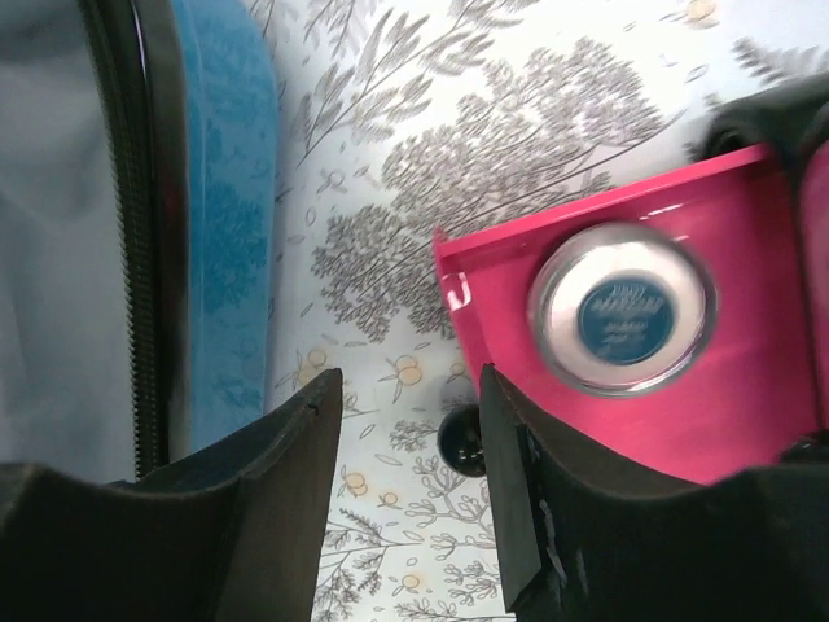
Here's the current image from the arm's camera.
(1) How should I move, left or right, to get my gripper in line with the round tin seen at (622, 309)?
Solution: right
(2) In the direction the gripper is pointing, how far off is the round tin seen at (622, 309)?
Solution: approximately 0.037 metres
